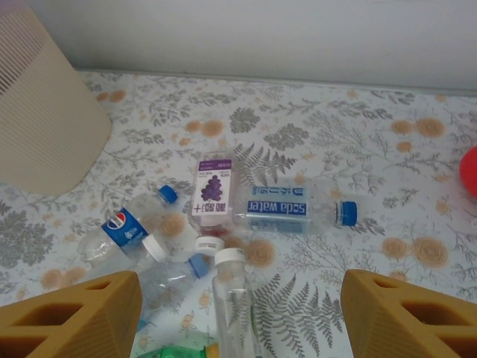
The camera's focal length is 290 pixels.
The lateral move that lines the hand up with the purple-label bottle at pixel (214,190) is 0.037 m left.
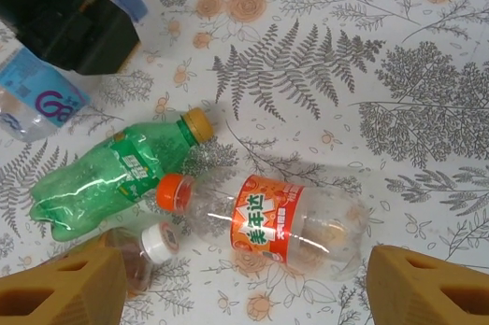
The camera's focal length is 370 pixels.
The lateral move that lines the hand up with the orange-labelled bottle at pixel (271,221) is 0.018 m right.
